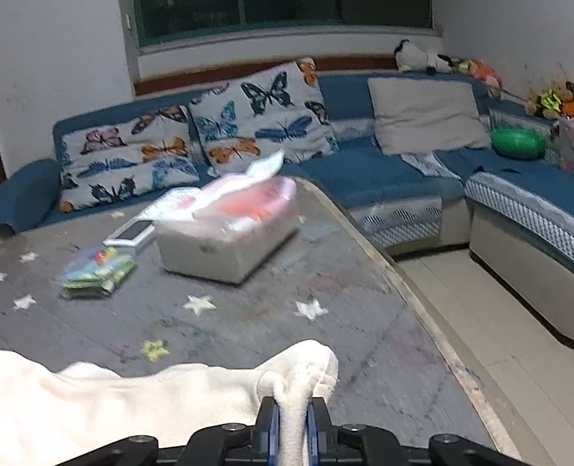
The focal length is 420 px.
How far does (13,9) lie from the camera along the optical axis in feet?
5.303

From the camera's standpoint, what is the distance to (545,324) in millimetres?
1235

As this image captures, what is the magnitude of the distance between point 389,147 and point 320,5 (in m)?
1.367

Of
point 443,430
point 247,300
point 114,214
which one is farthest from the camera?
point 114,214

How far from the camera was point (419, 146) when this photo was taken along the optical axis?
1.945 meters

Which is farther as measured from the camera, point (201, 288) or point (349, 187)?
point (349, 187)

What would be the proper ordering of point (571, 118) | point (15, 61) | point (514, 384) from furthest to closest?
point (15, 61) → point (571, 118) → point (514, 384)

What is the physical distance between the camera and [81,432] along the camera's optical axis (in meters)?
0.172

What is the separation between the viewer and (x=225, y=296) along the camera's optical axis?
341 millimetres

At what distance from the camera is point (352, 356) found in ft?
0.858

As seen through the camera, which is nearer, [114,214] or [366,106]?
[114,214]

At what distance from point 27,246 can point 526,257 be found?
140.7cm

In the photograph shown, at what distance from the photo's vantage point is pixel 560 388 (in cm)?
97.8

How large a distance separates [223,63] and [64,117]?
963 millimetres

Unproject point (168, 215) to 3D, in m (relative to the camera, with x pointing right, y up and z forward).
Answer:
(-0.104, 0.017, 0.363)

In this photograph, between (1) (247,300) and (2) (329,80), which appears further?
(2) (329,80)

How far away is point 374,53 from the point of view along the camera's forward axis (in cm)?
238.5

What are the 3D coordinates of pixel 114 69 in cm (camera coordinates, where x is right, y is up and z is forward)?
(-85.4, 85.8, 191.8)

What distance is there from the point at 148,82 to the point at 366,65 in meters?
1.225

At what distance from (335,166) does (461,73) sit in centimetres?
109.7

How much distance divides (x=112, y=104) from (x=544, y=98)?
216.2 cm

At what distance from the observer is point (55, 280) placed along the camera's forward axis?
39.9cm

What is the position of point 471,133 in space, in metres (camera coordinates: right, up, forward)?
(0.919, 0.533, 1.970)
